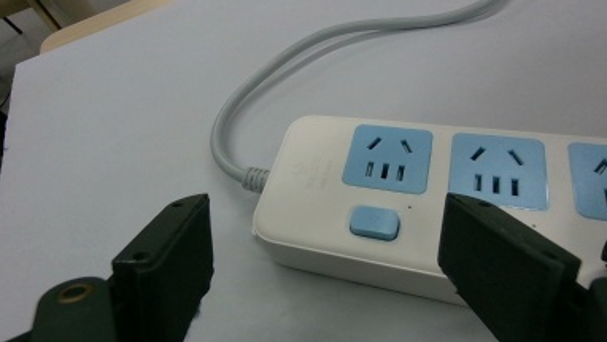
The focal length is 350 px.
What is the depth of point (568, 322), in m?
0.06
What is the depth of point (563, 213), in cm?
12.1
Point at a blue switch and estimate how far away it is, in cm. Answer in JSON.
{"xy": [374, 221], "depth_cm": 13.1}
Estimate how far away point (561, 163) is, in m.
0.13
